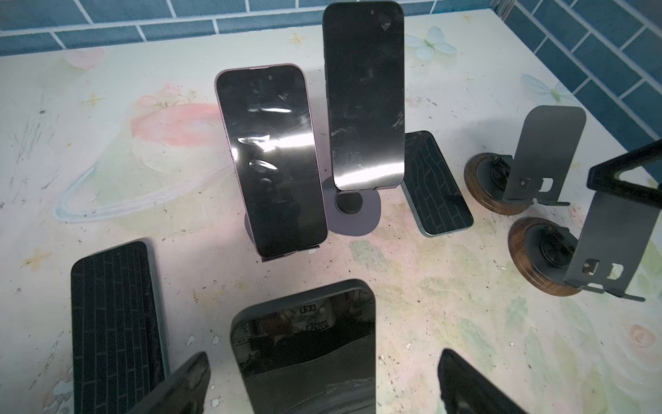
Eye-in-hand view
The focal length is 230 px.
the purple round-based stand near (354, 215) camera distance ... 290 mm
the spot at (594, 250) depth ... 214 mm
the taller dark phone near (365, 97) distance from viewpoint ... 205 mm
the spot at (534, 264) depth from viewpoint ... 273 mm
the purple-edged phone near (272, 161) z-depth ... 198 mm
